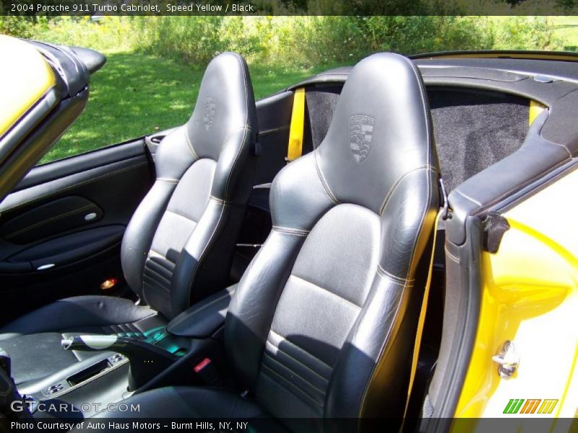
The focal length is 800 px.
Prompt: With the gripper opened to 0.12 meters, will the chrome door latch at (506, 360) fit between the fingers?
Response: Yes.

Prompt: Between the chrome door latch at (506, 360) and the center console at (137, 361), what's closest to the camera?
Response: The chrome door latch.

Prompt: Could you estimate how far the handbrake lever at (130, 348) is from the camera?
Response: 1.82 meters.

